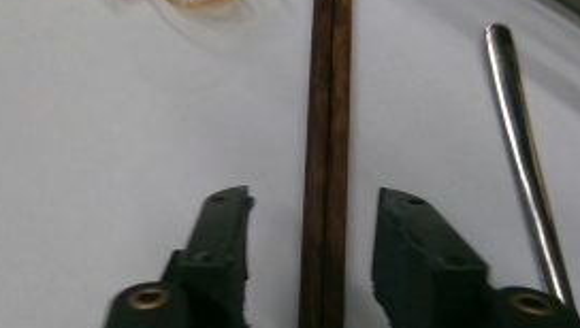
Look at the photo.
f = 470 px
Estimate the camera's range to the point at (532, 228).
[1] 0.129 m
[2] 0.253 m
[3] 0.066 m
1
Estimate the camera's range to the point at (482, 58).
[1] 0.265 m
[2] 0.157 m
2
Estimate the camera's range to the point at (553, 184).
[1] 0.136 m
[2] 0.287 m
1
Estimate the camera's range to the point at (216, 43).
[1] 0.244 m
[2] 0.162 m
[3] 0.108 m
2
Estimate the camera's range to the point at (197, 246).
[1] 0.076 m
[2] 0.041 m
1
Estimate the camera's range to the point at (210, 231).
[1] 0.081 m
[2] 0.225 m
[3] 0.135 m
[4] 0.377 m
1
Under 0.1 m from the camera, the point at (190, 252)?
[1] Yes
[2] No
1
